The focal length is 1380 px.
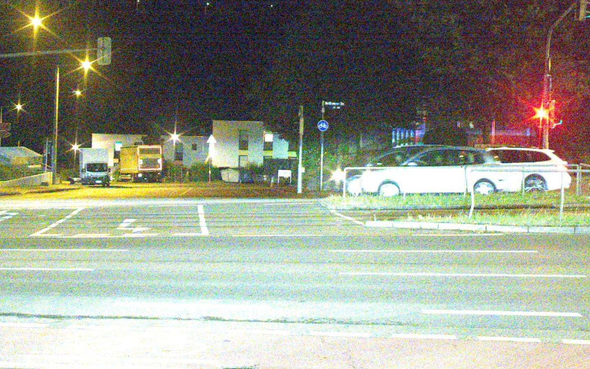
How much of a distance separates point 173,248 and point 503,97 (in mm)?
31936

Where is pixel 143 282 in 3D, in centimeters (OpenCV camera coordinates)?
(-175, 113, 1601)

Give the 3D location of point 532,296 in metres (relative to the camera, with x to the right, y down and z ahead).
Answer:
(2.58, 1.20, 15.07)

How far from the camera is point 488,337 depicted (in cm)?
1201

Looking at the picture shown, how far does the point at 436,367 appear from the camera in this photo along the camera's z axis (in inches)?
401

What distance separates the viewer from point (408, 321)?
12.9m

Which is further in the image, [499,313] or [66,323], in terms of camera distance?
[499,313]

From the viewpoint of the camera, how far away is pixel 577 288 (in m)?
15.9

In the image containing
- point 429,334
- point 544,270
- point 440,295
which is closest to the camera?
point 429,334

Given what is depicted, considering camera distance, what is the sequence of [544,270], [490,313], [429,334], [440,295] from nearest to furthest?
[429,334], [490,313], [440,295], [544,270]

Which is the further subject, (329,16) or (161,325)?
(329,16)

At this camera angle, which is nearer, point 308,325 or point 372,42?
point 308,325

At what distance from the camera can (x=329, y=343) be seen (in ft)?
37.0

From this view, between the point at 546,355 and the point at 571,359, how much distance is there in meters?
0.19

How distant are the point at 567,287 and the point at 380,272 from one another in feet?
8.68

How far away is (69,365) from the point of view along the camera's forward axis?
9.87 metres

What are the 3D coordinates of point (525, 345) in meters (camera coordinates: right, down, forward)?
(1.89, 1.31, 11.39)

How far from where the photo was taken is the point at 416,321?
12959mm

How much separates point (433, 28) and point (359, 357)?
53694mm

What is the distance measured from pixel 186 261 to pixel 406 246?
13.5 feet

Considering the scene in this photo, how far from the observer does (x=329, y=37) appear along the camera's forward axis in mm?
58908

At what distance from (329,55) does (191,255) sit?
39.6m

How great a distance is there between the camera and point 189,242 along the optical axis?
863 inches
